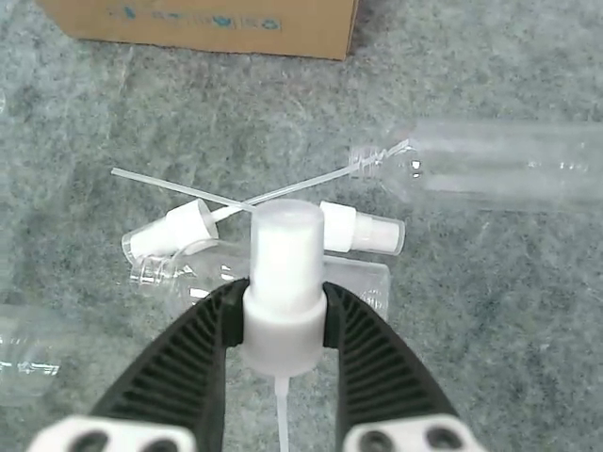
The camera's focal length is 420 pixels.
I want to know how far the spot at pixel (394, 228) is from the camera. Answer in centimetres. 20 centimetres
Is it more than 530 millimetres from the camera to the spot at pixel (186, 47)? no
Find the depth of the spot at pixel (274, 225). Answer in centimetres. 11 centimetres
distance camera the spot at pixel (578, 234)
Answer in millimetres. 210 millimetres
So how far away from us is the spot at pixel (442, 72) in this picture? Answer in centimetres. 23 centimetres
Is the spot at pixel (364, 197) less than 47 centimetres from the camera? yes
